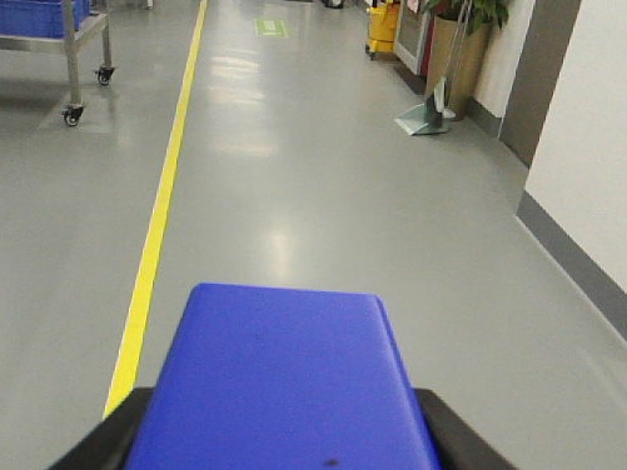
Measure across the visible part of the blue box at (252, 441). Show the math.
Real span: about 4.6 cm
Endpoints: (135, 441), (431, 441)
Span in the image = 431 - 135 = 296 px
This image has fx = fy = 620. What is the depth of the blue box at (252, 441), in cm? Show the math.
Distance = focal length * real span / span in the image = 620 * 4.6 / 296 = 9.6 cm
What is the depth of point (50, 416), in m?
1.431
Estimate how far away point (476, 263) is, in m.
2.197
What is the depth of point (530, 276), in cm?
214.5
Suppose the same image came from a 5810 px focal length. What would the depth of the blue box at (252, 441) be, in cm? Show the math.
Distance = focal length * real span / span in the image = 5810 * 4.6 / 296 = 90.3 cm
